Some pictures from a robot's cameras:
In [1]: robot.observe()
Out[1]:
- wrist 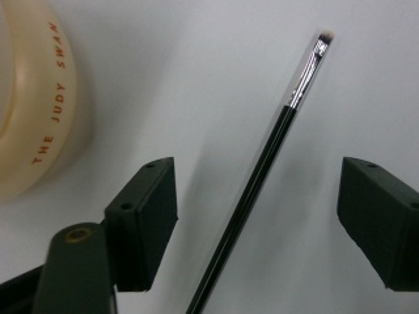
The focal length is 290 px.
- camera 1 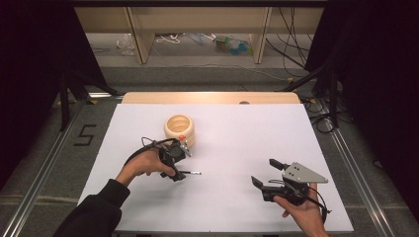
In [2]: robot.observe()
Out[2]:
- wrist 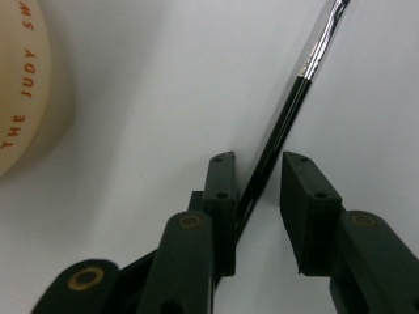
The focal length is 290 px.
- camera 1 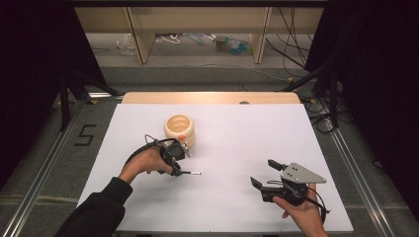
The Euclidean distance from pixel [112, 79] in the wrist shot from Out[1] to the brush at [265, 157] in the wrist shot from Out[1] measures 7.6 cm.
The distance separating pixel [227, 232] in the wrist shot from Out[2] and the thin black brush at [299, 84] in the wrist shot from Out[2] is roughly 6.4 cm.
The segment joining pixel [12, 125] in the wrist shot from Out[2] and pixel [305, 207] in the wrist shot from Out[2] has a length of 8.9 cm.
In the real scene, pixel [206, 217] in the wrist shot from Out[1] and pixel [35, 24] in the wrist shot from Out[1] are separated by 9.6 cm, point to point.
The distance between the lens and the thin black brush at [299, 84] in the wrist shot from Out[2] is 10.4 cm.
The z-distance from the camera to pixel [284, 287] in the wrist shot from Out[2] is 11.2 cm.
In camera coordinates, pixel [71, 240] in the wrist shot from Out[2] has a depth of 11.9 cm.
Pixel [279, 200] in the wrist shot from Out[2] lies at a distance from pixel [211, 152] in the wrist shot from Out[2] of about 3.3 cm.
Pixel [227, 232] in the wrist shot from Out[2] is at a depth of 7.2 cm.
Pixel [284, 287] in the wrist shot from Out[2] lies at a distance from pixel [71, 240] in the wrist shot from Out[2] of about 8.8 cm.
